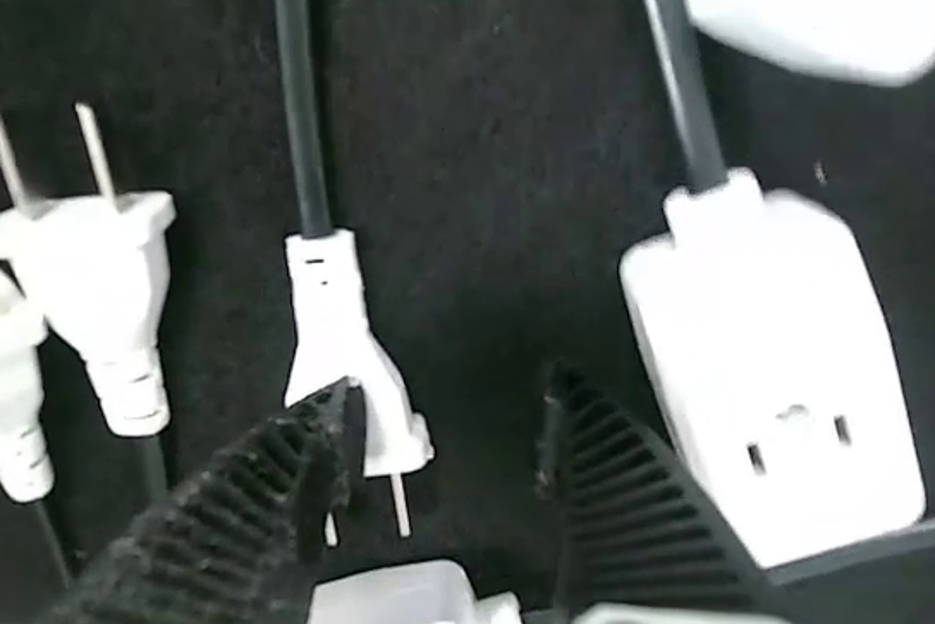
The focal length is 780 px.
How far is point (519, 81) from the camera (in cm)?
10.5
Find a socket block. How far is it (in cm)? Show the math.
Pixel: (781, 373)
Edges: (713, 188), (833, 549)
Span in the image = sqrt((833 - 713)**2 + (549 - 188)**2) = 380 px
Actual span ~ 5.3 cm
Distance = focal length * actual span / span in the image = 780 * 5.3 / 380 = 10.9 cm
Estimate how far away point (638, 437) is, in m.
0.107
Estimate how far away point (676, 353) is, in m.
0.103
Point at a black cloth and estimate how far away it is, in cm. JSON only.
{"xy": [463, 150], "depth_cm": 10.9}
